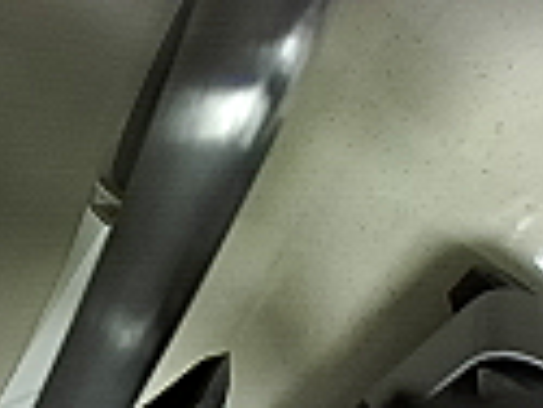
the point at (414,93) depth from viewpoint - 0.615m
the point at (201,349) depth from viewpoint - 0.851m
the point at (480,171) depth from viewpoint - 0.557m
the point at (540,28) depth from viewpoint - 0.524m
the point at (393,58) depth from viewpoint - 0.632m
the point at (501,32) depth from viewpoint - 0.551m
